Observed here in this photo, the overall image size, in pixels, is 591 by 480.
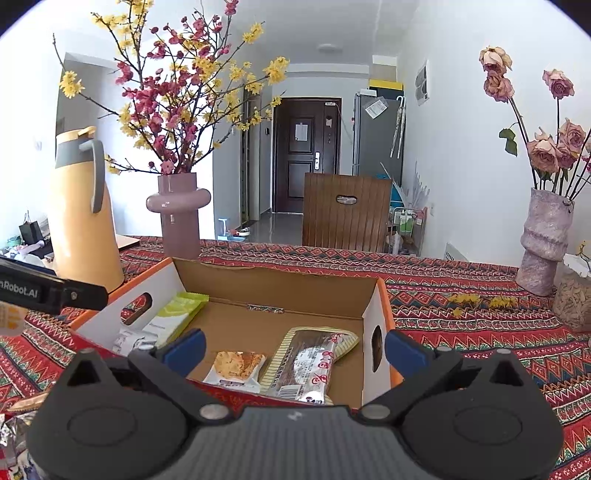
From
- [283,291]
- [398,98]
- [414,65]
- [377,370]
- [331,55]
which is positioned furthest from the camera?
[331,55]

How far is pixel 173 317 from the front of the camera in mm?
338

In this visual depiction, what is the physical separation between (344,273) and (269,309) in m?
0.212

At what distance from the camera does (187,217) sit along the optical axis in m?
0.549

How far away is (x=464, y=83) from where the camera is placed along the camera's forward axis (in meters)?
1.016

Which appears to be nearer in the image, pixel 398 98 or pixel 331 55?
pixel 398 98

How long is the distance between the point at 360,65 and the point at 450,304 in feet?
14.446

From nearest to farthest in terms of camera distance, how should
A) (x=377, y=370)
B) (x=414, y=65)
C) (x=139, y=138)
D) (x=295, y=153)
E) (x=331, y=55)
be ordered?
(x=377, y=370) < (x=139, y=138) < (x=414, y=65) < (x=331, y=55) < (x=295, y=153)

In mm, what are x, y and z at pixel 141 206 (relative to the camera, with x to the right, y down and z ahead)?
(-1877, -729, 2915)

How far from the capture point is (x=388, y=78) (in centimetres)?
291.3

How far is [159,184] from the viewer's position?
525mm

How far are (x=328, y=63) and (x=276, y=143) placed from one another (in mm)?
1674

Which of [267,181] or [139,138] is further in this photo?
[267,181]

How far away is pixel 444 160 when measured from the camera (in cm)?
147.7

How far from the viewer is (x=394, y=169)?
276.9 cm

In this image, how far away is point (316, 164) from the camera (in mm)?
4518

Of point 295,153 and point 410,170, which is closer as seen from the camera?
point 410,170

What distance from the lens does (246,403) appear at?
0.175 metres

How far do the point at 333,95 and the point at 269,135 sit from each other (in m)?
1.263

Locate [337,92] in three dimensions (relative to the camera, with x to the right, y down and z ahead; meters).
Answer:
(0.666, -2.810, 3.766)

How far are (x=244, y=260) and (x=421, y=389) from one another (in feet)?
1.862

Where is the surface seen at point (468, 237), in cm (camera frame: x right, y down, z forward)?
(84.2, -13.9, 114.6)

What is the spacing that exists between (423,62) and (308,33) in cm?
170.9
